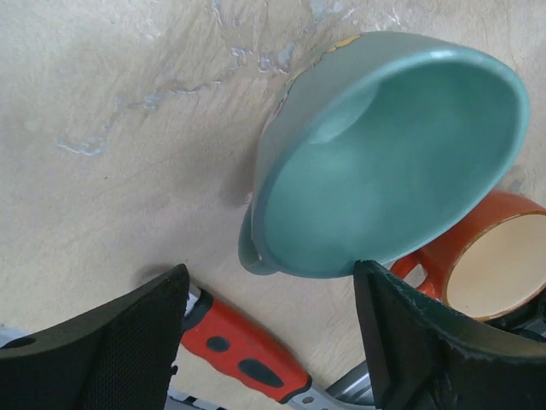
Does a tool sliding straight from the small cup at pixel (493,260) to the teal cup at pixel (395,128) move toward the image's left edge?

Yes.

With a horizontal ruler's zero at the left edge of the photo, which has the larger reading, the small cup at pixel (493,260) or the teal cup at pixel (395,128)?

The small cup.

